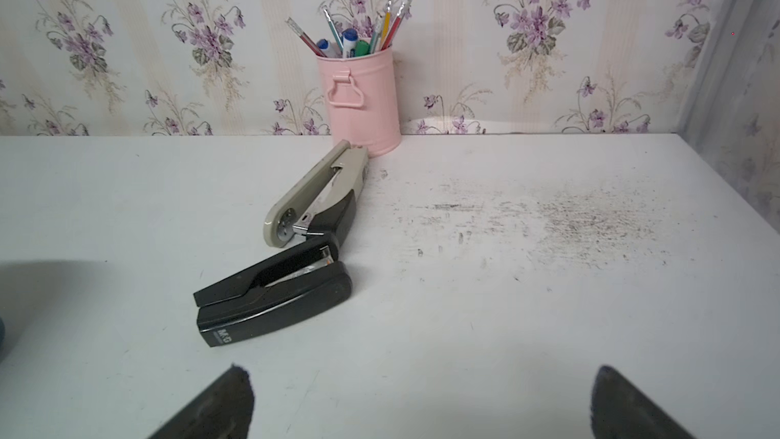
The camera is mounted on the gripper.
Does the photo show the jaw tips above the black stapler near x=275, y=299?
No.
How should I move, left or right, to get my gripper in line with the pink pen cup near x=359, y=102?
Left.
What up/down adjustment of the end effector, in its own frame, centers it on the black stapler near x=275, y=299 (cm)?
Down by 8 cm.
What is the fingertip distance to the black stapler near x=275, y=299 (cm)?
17 cm.
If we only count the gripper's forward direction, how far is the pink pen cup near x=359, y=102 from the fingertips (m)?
0.35 m.
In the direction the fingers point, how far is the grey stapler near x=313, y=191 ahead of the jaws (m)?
0.23 m.
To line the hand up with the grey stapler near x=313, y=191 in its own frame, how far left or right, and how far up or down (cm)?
Left by 9 cm; down by 6 cm.
